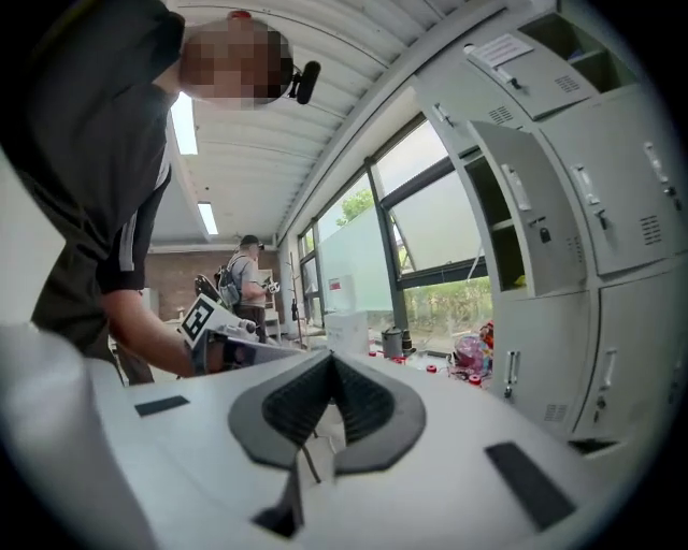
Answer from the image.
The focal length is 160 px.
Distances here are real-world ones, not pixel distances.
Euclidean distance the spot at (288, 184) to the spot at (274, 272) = 2.61m
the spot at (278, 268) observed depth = 4.48m
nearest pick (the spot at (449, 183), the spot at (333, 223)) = the spot at (449, 183)
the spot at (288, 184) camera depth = 2.48m
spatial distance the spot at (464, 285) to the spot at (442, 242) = 0.40m
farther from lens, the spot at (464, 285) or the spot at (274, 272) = the spot at (274, 272)
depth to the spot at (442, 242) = 1.22m
